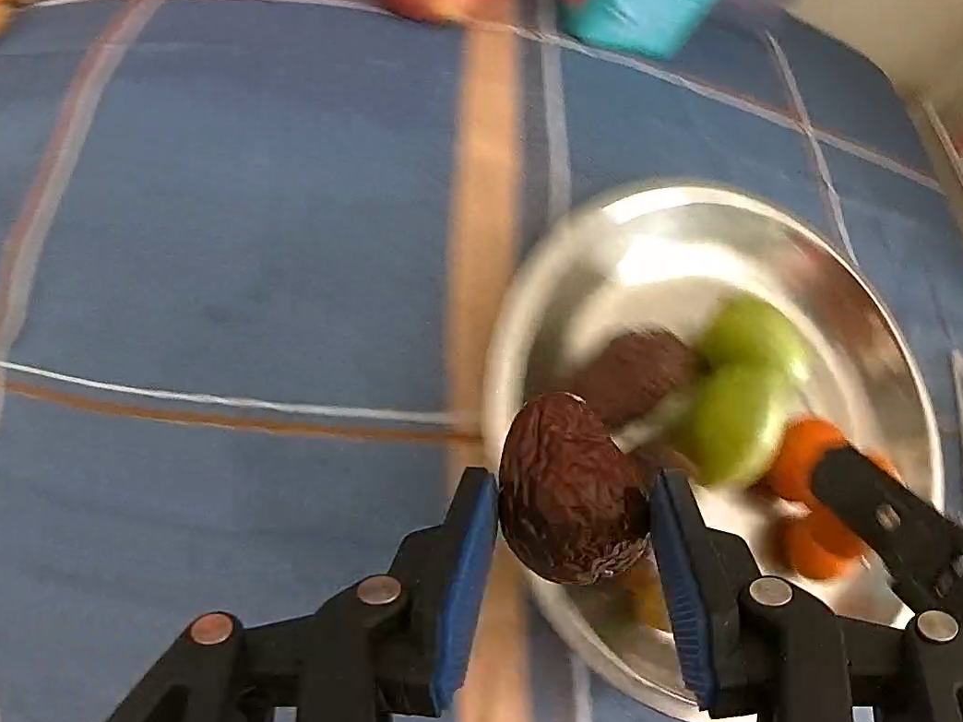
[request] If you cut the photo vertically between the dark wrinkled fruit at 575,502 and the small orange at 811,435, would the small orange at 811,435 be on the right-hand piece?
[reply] Yes.
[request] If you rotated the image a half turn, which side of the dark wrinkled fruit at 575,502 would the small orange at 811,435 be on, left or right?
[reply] Left.
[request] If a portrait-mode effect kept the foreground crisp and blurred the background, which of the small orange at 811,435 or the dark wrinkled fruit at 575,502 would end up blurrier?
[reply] The small orange.
